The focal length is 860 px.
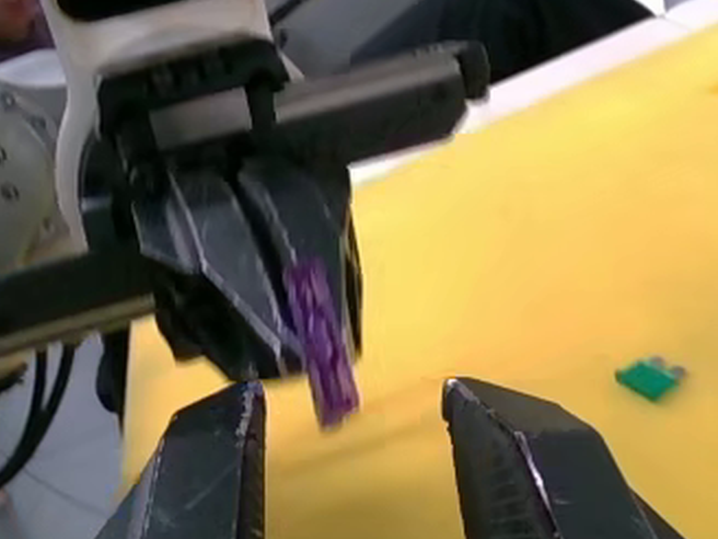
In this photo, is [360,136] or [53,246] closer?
[360,136]

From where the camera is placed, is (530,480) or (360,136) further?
(360,136)

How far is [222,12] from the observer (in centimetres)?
17.6

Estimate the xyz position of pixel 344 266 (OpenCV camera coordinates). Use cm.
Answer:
(-0.2, 0.0, 12.1)

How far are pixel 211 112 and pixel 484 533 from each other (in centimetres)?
10.6

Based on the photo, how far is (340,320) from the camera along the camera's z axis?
0.364 ft

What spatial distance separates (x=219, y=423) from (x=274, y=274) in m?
0.050

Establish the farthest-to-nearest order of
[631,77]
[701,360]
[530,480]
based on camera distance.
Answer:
[631,77] → [701,360] → [530,480]

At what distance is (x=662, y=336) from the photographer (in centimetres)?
33.5

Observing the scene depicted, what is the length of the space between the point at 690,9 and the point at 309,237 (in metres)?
0.568

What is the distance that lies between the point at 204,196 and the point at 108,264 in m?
0.030

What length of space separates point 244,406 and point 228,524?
0.063ft

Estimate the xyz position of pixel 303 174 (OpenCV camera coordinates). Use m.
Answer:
(-0.010, -0.016, 0.152)

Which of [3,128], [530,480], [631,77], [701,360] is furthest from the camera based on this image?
[631,77]

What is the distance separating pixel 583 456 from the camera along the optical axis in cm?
7.5

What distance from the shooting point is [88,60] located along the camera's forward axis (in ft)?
0.565

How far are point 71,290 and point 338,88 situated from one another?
0.214 ft

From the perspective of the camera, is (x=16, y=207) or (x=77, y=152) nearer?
(x=77, y=152)

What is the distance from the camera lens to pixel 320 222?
0.133 m

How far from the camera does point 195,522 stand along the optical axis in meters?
0.065

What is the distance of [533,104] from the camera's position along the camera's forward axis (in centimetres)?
54.6

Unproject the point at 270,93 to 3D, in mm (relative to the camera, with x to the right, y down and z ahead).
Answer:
(-18, -34, 169)

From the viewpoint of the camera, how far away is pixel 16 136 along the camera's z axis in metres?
0.247
